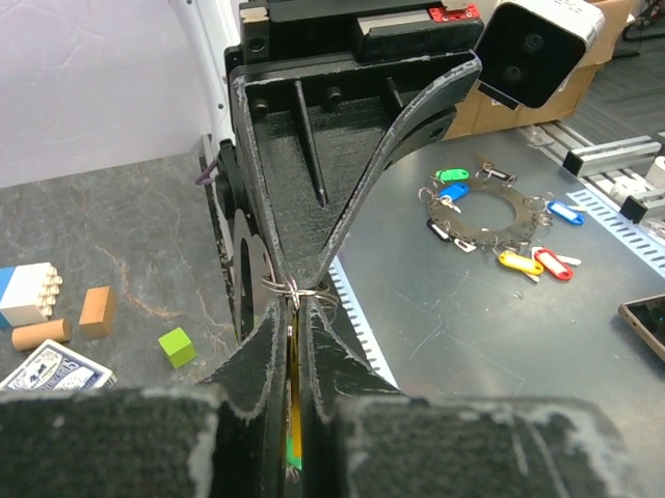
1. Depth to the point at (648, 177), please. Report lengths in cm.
66.0
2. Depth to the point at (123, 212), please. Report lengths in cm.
61.1
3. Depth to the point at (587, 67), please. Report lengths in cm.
70.5
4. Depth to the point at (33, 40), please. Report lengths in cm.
58.3
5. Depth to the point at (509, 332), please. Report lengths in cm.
46.8
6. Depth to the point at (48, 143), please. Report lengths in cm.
67.5
